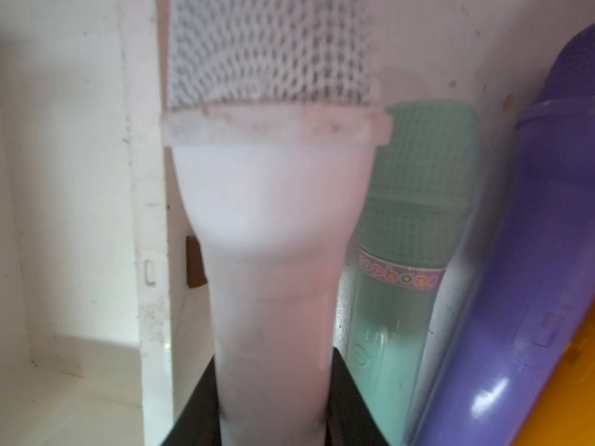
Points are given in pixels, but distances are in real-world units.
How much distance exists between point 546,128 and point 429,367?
123 millimetres

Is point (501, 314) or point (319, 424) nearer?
point (319, 424)

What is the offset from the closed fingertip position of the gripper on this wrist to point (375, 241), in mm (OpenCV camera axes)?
(44, -43, 20)

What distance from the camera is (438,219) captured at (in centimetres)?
10.5

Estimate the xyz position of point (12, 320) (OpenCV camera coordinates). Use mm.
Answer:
(-221, 70, 170)

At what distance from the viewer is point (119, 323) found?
171 millimetres

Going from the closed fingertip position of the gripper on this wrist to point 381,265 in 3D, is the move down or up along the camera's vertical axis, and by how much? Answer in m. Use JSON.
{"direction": "up", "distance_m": 0.033}

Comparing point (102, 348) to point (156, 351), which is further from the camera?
point (102, 348)

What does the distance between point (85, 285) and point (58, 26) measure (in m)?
0.162

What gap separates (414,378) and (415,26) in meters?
0.162

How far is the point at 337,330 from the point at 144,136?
0.463 feet

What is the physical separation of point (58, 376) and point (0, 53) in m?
0.227

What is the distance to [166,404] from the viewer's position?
9.1cm

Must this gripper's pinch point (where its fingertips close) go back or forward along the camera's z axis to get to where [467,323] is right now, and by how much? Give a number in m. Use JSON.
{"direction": "forward", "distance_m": 0.038}

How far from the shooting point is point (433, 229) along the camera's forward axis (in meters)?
0.106

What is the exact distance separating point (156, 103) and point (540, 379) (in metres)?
0.181

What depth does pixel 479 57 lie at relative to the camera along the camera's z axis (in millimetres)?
131

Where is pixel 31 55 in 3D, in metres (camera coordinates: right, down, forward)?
(-0.180, -0.105, 0.149)

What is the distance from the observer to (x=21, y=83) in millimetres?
152

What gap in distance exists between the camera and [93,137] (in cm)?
15.2

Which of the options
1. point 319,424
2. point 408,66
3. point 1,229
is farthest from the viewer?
point 1,229

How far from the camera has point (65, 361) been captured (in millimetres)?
180

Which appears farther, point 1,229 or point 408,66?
point 1,229

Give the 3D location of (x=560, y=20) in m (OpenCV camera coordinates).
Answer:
(0.117, -0.085, 0.126)

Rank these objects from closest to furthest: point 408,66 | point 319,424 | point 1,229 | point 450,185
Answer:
point 319,424
point 450,185
point 408,66
point 1,229

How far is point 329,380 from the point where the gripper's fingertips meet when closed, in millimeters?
25

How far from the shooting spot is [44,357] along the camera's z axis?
18.2cm
